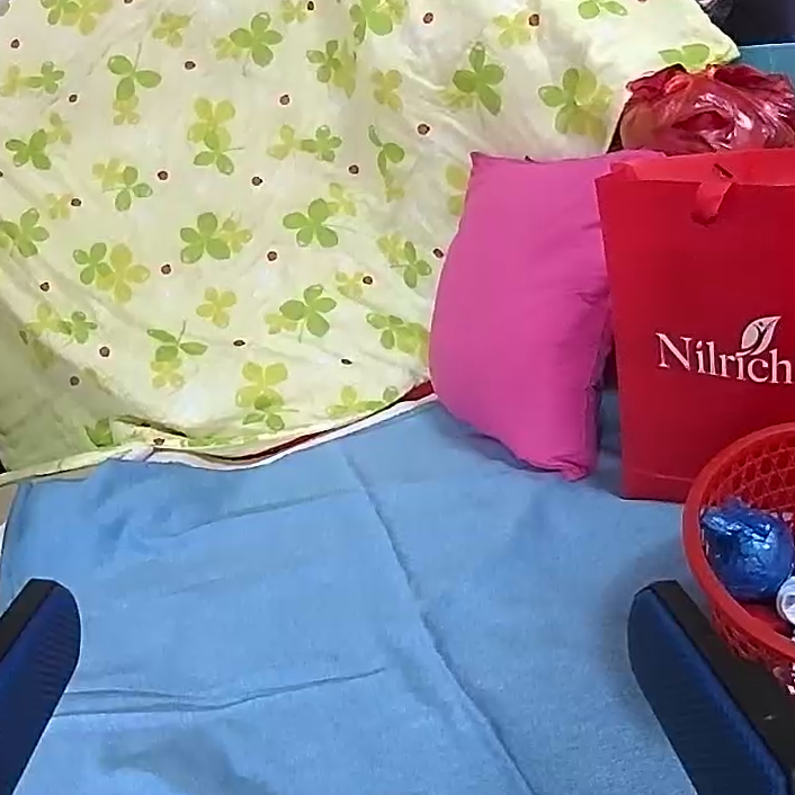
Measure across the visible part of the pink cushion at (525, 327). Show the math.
Real size ≈ 34.9 cm
Opposite edges: (503, 443), (558, 161)
Apparent size = √((558 - 503)² + (443 - 161)²) = 287 px
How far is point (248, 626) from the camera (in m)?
0.666
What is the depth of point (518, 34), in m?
0.842
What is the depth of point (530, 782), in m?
0.407
